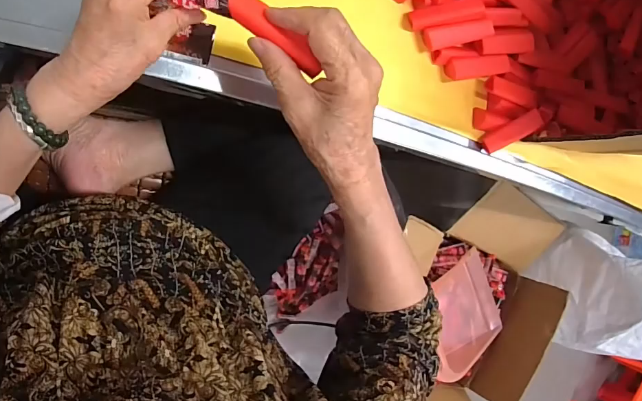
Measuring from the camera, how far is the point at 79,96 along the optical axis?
22.8 cm

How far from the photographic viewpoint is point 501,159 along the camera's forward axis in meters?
0.493

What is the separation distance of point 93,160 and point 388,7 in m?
0.366

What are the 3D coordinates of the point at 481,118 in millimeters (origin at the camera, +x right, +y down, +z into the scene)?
(192, -87, 468)

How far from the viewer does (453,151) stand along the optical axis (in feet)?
1.479

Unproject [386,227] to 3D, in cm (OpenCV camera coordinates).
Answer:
(5.2, 2.2, 33.2)

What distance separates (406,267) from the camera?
0.350 m

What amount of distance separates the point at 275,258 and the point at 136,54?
311 millimetres

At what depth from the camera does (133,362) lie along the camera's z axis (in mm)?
242

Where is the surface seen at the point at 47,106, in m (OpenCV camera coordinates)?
(-0.173, -0.058, 0.225)

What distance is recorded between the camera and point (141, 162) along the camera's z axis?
1.464 feet

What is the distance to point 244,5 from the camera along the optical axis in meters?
0.253

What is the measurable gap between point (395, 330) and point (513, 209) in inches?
23.79

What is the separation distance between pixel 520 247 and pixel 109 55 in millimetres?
920

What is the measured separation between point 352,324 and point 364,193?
0.486 feet

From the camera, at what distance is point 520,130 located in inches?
18.83

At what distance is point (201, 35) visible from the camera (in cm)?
34.3
